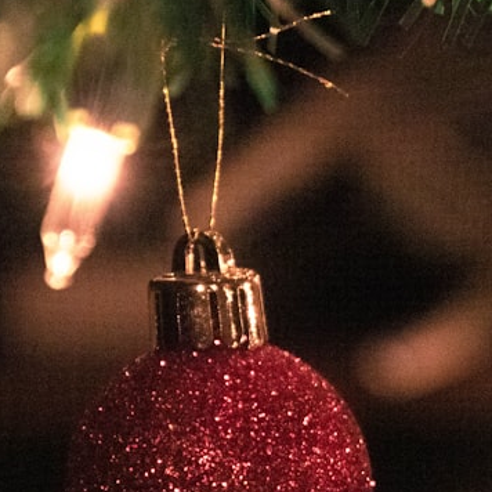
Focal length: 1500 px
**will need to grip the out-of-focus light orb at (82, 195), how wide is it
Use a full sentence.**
The out-of-focus light orb at (82, 195) is roughly 0.6 cm across.

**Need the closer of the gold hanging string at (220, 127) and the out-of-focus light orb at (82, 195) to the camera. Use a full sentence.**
In the comparison between the gold hanging string at (220, 127) and the out-of-focus light orb at (82, 195), the closer to the camera is the gold hanging string.

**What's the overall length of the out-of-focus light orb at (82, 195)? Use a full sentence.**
The longest measurement of the out-of-focus light orb at (82, 195) is around 2.0 cm.

